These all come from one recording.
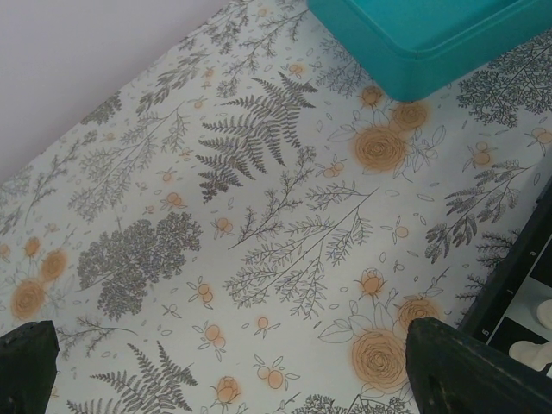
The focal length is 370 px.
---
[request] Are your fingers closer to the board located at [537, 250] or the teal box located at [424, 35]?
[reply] Among the board located at [537, 250] and the teal box located at [424, 35], the end effector's fingertips are closer to the board.
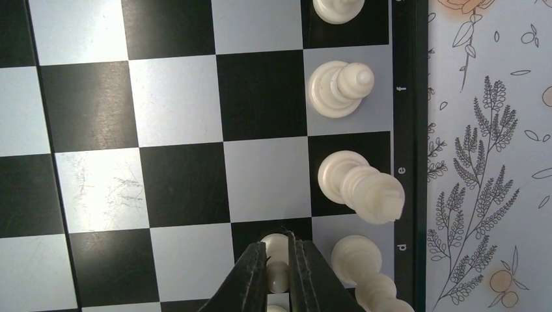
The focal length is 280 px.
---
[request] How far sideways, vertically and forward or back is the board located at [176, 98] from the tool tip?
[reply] Relative to the jaws and in their own frame, the board located at [176, 98] is 40 millimetres to the left, 48 millimetres up and 29 millimetres forward.
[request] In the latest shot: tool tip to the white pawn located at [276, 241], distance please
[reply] Measured at the fingertips, my distance to the white pawn located at [276, 241] is 13 millimetres.
